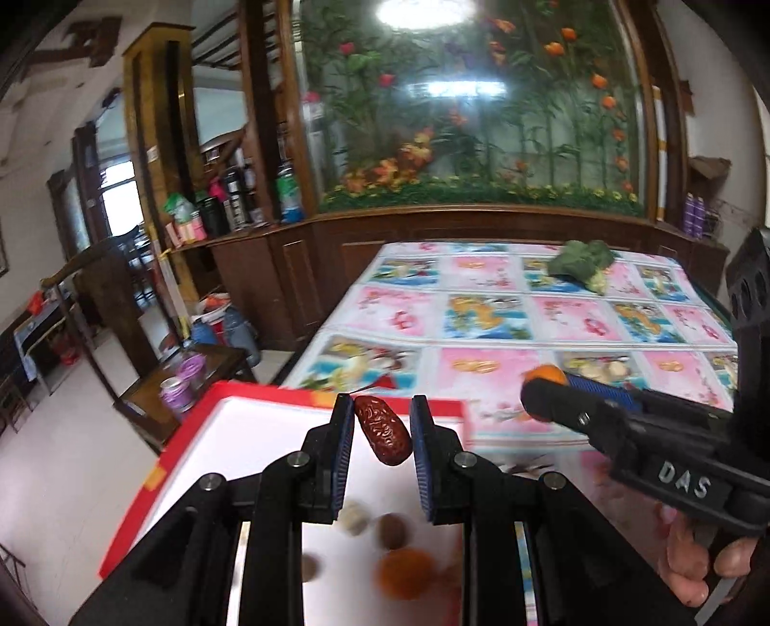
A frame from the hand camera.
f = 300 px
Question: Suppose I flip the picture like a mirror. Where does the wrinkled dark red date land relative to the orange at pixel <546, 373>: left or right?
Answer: right

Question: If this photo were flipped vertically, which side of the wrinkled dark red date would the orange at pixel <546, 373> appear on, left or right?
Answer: right

